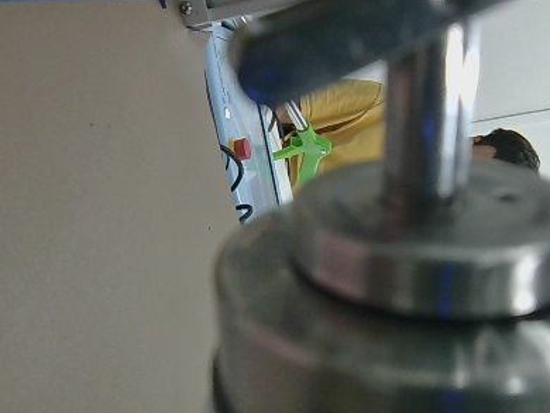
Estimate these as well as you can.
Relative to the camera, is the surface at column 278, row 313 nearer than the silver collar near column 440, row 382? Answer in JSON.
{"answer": false}
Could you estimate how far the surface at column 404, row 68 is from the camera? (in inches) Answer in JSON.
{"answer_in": 6.7}
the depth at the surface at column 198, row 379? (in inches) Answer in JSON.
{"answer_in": 18.6}
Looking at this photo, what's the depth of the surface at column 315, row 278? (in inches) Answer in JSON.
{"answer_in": 7.7}
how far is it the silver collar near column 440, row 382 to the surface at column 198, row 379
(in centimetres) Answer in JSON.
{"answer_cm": 33.3}
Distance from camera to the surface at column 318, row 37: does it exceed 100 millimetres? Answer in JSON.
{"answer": true}
